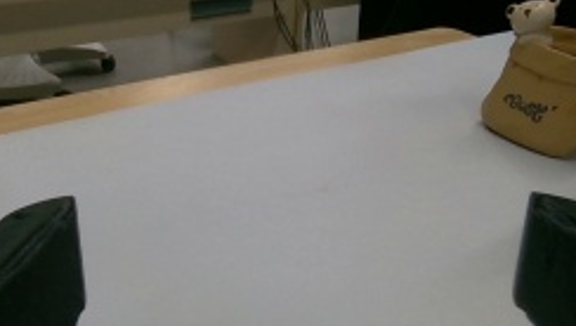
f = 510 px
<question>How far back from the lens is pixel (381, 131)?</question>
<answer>Approximately 419 millimetres.</answer>
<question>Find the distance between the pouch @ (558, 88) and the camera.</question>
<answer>I'd say 376 millimetres.</answer>
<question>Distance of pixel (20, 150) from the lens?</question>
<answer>Somewhere near 355 millimetres.</answer>
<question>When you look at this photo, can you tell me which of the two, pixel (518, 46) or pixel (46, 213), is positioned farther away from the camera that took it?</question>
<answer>Pixel (518, 46) lies farther out.</answer>
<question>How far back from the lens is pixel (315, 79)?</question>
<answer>The camera is 503 millimetres from pixel (315, 79).</answer>
